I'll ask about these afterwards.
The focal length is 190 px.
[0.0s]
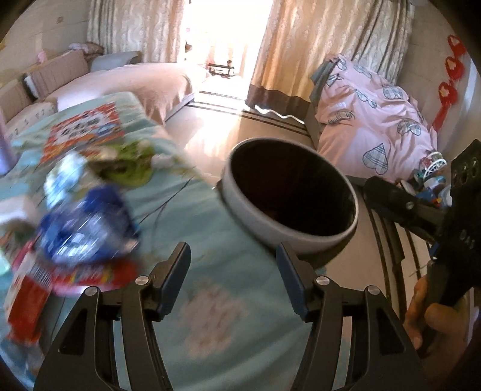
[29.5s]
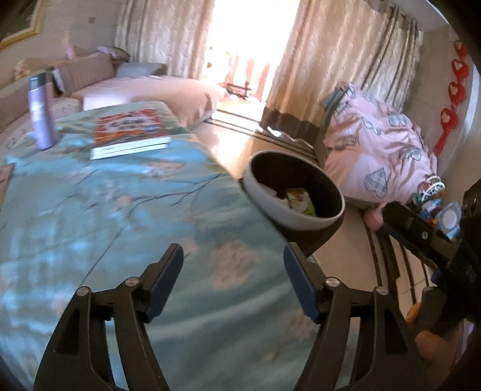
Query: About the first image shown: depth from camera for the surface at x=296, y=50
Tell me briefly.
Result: 1.235 m.
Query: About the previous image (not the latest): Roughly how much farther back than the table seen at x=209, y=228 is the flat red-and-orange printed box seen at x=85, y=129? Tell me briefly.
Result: Looks like 0.047 m.
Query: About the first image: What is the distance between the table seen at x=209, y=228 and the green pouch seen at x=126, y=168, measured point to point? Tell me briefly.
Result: Roughly 0.137 m in a straight line.
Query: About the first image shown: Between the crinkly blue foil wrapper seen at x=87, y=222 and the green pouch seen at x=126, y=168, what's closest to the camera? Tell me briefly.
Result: Going with the crinkly blue foil wrapper.
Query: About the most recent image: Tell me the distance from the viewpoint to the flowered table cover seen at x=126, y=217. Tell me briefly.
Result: Depth: 0.221 m.
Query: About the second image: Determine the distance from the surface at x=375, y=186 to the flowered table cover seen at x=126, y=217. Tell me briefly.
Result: Close to 1.259 m.
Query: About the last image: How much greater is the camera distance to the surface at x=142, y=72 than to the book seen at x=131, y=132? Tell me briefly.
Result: Roughly 1.175 m farther from the camera.
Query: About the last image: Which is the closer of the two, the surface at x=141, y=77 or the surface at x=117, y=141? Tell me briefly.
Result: The surface at x=117, y=141 is nearer the lens.
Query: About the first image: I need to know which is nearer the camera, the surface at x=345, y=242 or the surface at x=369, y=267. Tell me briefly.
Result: The surface at x=345, y=242 is nearer.
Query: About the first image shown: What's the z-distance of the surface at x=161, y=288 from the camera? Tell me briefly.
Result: The camera is 0.071 m from the surface at x=161, y=288.
